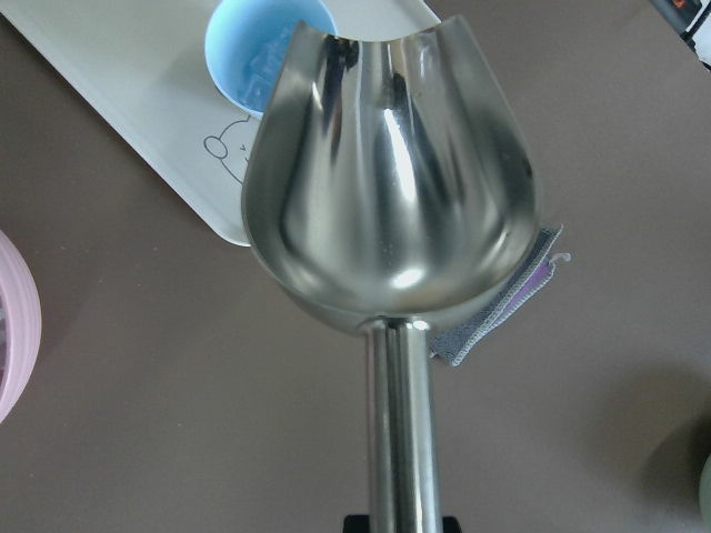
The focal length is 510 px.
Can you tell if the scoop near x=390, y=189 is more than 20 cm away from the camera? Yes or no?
No.
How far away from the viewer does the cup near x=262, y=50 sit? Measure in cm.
Looks like 32.0 cm.
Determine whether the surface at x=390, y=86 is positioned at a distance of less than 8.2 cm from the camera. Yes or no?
No.
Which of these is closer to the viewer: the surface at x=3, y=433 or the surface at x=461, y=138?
the surface at x=461, y=138
